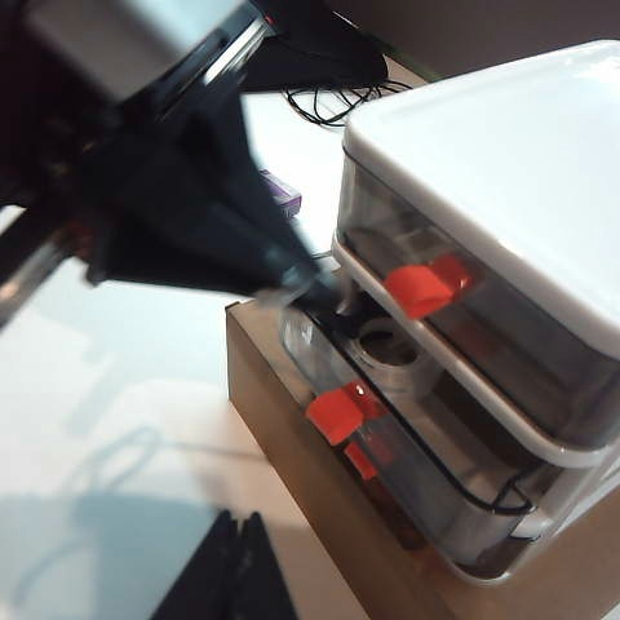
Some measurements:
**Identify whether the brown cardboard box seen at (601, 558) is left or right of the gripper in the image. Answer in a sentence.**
Measured against the claw, the brown cardboard box seen at (601, 558) lies right.

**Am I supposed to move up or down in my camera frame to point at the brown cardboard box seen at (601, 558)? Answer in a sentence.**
Per the wrist feed, pointing the jaws at the brown cardboard box seen at (601, 558) needs a move down.

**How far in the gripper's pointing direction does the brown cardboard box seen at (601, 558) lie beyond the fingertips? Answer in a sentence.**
The approach depth from the fingertips to the brown cardboard box seen at (601, 558) is about 10.2 centimetres.

